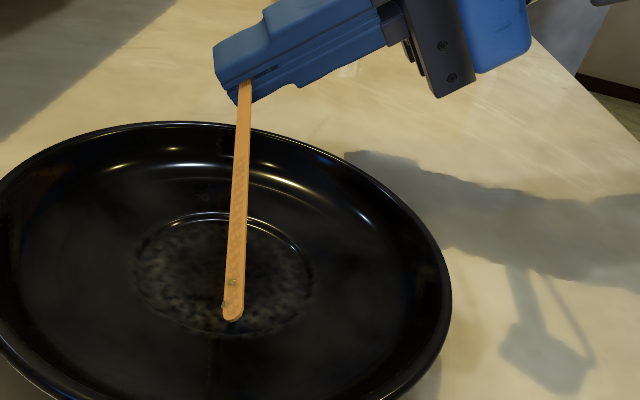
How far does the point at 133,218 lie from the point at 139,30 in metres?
0.239

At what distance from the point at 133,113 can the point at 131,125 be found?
0.070 metres

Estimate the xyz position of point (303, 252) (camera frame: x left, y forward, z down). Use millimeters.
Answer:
(6, 208, 20)

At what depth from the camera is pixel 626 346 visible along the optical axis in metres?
0.221

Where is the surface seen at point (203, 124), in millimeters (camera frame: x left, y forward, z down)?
(52, 237, -34)

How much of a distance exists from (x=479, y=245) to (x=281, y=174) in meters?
0.102

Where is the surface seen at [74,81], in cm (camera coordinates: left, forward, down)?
(13.8, 30.0, -6.7)

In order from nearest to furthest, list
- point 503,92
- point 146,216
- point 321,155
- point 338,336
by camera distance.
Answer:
point 338,336, point 146,216, point 321,155, point 503,92

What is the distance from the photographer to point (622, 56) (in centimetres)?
364.4

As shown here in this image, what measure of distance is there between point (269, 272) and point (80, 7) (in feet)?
1.022

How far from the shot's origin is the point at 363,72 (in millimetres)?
430

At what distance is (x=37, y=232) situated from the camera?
176 millimetres

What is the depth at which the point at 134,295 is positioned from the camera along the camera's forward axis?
0.170 meters

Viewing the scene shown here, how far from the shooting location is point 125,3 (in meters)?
0.433

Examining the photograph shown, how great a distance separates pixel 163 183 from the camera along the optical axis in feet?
0.726

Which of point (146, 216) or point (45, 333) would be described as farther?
point (146, 216)

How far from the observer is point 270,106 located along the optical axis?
13.15 inches

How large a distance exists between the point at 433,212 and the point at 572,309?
0.078 metres

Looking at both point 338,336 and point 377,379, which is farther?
point 338,336

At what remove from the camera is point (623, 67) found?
3.684m

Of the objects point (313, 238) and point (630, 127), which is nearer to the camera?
point (313, 238)

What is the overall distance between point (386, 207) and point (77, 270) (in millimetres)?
120

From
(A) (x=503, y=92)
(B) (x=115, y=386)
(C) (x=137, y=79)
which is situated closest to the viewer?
(B) (x=115, y=386)
